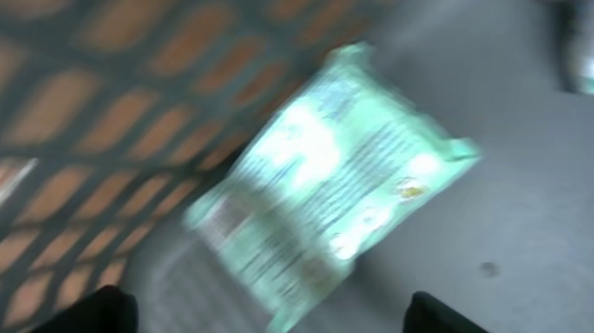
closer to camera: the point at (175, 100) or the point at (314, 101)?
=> point at (175, 100)
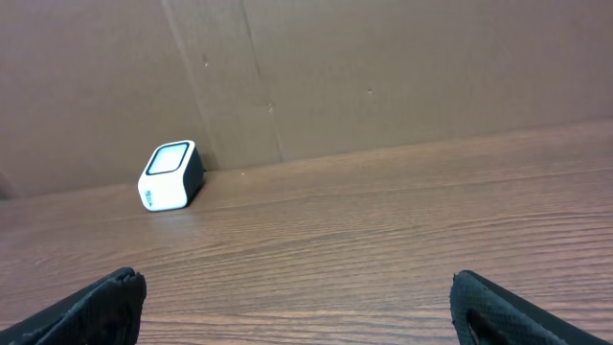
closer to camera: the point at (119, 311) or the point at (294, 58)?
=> point at (119, 311)
